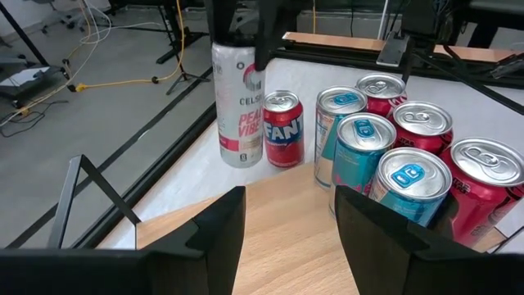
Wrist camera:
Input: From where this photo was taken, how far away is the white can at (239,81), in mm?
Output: The white can at (239,81) is at a depth of 272 mm.
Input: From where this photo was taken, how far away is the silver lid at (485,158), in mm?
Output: The silver lid at (485,158) is at a depth of 218 mm.
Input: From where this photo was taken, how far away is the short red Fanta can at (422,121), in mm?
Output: The short red Fanta can at (422,121) is at a depth of 258 mm.
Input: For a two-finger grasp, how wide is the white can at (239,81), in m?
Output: The white can at (239,81) is roughly 0.051 m across.
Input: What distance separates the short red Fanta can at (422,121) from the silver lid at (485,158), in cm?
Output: Measured point to point, the short red Fanta can at (422,121) and the silver lid at (485,158) are 6.0 cm apart.
